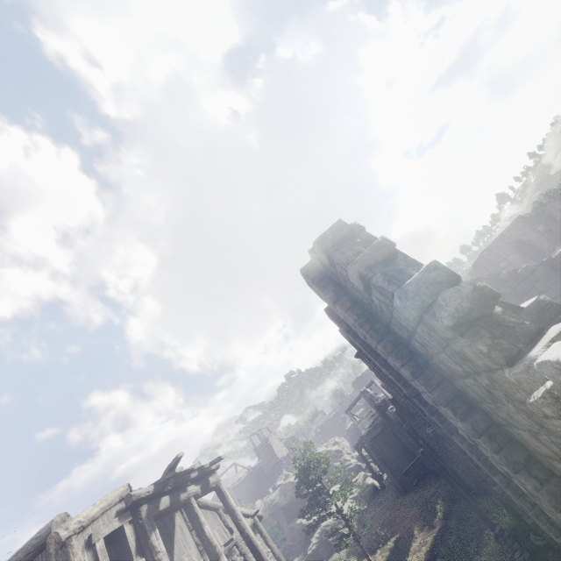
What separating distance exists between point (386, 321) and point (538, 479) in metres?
3.41

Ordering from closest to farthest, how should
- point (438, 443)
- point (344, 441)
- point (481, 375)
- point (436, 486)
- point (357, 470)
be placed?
point (481, 375) → point (438, 443) → point (436, 486) → point (357, 470) → point (344, 441)

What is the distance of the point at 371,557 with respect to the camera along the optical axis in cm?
2002

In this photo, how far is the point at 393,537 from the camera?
1989 cm

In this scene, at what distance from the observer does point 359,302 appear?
6.45 metres

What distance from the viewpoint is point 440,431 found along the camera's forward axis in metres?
12.6

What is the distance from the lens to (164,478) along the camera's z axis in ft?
30.2

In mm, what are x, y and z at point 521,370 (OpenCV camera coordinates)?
(2267, 846, 2643)

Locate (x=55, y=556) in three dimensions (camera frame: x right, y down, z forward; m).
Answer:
(-5.19, 6.36, 6.47)

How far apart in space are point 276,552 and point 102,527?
1177cm

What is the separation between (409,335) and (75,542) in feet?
29.7

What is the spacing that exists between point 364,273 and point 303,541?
36902 mm

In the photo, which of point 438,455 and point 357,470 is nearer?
point 438,455

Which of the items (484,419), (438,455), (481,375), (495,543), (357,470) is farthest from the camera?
(357,470)

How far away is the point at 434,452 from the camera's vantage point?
18.9 m

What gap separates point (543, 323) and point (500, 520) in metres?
14.3

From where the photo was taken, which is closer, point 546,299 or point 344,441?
point 546,299

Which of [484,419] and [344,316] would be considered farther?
[344,316]

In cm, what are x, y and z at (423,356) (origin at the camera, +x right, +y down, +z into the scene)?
(279, 148, 546)

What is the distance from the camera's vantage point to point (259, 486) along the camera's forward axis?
165 feet

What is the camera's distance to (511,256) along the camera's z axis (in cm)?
2955

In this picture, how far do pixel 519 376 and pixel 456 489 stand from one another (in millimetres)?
13978

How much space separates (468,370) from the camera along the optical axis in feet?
13.0
